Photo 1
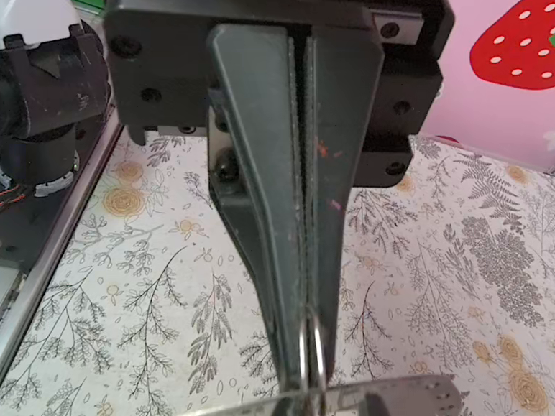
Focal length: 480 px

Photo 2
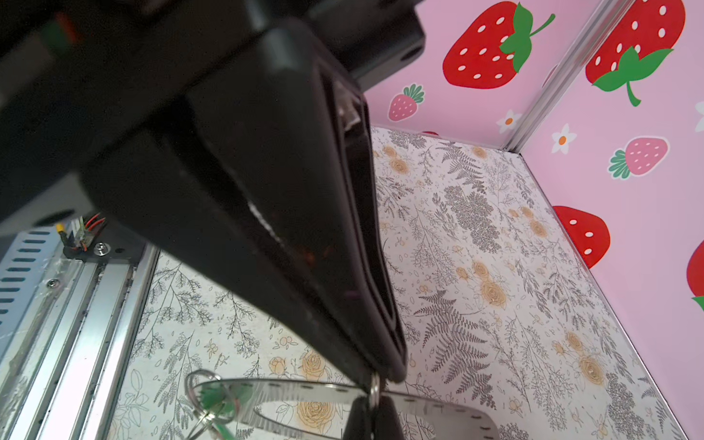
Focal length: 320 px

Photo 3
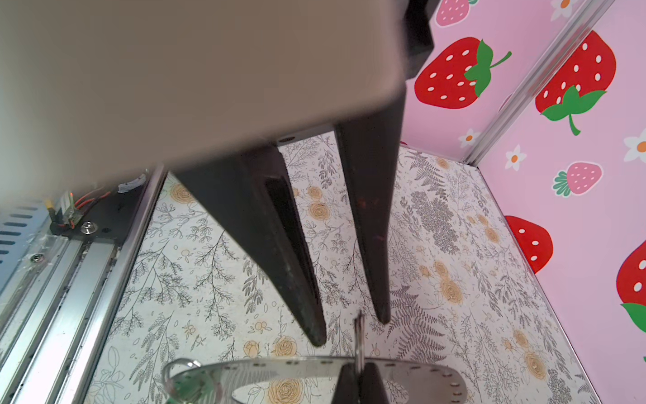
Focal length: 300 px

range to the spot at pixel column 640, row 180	472 millimeters.
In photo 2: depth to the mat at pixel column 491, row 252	553 millimeters.
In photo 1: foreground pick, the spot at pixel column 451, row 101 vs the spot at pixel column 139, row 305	The spot at pixel column 139, row 305.
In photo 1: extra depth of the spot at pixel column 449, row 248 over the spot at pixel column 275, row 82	481 millimeters.
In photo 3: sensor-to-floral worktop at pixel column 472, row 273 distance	549 millimeters.
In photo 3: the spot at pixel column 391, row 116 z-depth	81 millimeters.
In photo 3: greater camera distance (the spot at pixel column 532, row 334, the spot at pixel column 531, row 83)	The spot at pixel column 531, row 83.
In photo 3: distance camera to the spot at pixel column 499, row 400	406 millimeters.
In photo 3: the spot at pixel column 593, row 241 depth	528 millimeters.
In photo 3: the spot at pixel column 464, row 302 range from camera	500 millimeters.
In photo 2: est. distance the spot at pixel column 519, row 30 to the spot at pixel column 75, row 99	776 millimeters.
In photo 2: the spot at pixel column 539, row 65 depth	697 millimeters.
